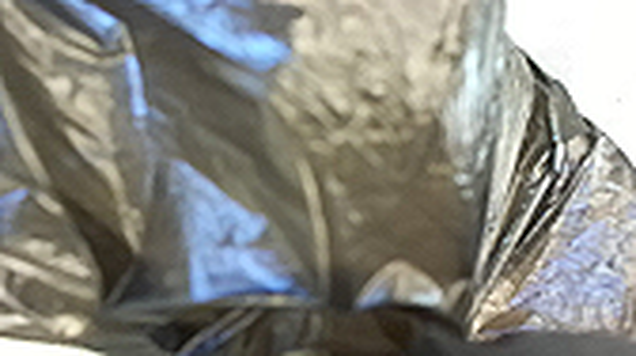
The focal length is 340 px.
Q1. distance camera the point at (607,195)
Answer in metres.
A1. 0.140

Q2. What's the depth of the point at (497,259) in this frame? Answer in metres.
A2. 0.122

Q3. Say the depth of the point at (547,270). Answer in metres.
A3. 0.133

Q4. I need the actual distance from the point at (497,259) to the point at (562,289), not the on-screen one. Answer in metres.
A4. 0.037

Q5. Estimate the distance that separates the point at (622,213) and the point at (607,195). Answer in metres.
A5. 0.011

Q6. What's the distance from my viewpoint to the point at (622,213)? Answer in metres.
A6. 0.142

